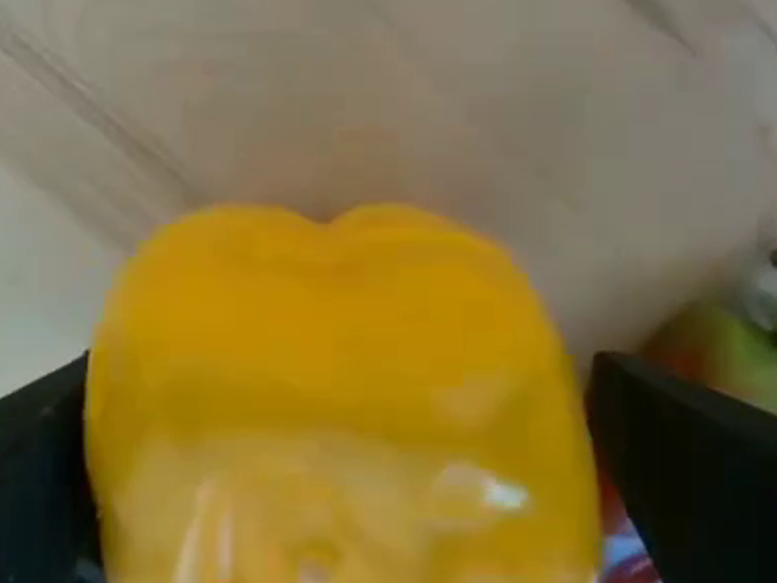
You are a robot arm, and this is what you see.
### lateral delta fingertips to the yellow pepper
0.5 centimetres to the left.

